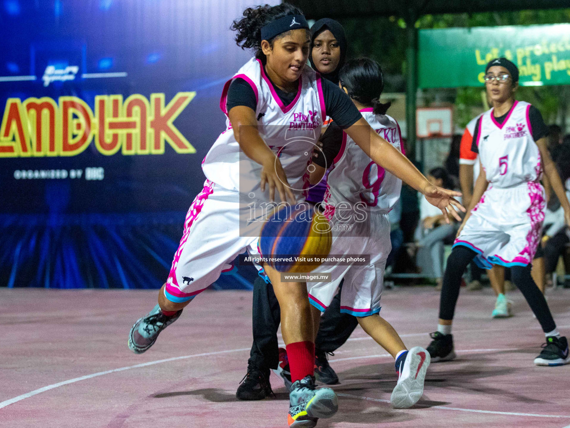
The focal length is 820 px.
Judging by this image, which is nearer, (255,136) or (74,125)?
(255,136)

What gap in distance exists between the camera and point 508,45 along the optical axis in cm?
1308

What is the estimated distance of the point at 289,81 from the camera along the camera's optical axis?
3.96 metres

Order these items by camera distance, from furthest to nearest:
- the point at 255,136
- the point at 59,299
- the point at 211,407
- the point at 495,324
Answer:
the point at 59,299, the point at 495,324, the point at 211,407, the point at 255,136

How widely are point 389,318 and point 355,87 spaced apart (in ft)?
13.0

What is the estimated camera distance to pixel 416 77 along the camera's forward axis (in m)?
13.5

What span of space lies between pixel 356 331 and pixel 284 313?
376 centimetres

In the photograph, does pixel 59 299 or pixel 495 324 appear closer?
pixel 495 324

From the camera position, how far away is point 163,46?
11.1 meters

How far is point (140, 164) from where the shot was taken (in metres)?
11.2

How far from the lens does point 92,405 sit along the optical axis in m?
4.41

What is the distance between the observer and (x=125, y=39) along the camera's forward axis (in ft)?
37.0

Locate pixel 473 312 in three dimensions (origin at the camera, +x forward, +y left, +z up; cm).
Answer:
(876, -203, -106)

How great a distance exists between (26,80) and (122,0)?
1767 mm

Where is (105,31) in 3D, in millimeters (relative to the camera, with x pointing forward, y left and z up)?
(11313, 2483, 2527)

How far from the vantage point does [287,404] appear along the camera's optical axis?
4468 mm

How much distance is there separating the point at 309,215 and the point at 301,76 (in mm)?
701

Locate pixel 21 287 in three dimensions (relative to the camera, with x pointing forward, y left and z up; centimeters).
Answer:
(1164, 372, -103)

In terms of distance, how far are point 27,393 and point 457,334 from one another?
12.6 ft

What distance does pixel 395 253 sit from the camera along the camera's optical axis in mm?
11178

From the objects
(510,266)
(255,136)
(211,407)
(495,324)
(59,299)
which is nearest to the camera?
(255,136)

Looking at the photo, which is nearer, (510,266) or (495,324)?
(510,266)

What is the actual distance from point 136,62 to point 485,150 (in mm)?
6459
